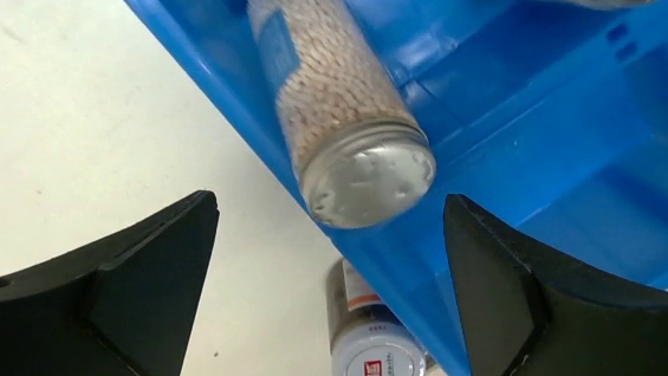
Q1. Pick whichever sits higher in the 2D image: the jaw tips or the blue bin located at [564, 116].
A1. The blue bin located at [564, 116]

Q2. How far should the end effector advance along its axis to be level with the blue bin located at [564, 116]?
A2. 15.9 centimetres

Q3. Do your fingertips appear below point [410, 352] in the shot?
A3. No

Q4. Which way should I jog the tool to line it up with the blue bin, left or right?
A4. Right

